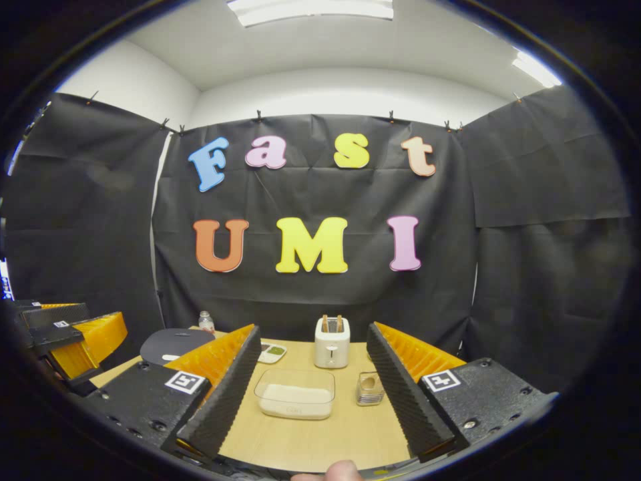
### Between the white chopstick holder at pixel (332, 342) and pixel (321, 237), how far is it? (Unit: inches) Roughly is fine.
Approx. 23 inches

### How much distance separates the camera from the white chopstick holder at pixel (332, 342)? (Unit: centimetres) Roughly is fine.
Approx. 65 centimetres

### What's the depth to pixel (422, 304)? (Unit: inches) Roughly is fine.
Approx. 39 inches

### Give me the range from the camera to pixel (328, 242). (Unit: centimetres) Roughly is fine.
Approx. 108 centimetres

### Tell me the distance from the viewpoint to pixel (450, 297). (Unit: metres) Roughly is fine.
Approx. 0.98 metres

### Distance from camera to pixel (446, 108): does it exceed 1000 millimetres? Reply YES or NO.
YES

